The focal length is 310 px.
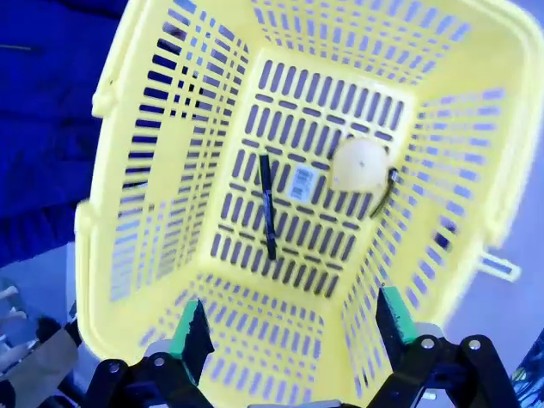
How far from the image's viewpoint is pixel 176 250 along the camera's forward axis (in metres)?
0.33

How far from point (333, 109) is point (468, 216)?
200mm

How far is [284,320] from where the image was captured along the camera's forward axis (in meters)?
0.33

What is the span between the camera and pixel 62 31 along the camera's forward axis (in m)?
0.27

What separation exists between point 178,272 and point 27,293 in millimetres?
2346

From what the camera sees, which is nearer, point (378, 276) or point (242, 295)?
point (378, 276)

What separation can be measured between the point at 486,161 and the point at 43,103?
42.5 centimetres

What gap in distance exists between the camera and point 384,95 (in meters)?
0.31

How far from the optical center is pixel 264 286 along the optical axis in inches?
14.75

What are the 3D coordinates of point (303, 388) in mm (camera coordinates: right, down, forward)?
(29, 168, 249)

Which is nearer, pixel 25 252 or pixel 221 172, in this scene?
pixel 221 172

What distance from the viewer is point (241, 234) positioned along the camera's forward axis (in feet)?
1.22

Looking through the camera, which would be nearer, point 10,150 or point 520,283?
point 10,150

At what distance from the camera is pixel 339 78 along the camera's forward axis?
1.032 feet

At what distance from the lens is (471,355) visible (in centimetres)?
7.9

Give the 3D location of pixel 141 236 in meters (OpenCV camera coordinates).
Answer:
(-0.114, 0.028, 0.255)

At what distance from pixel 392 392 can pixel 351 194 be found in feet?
0.92
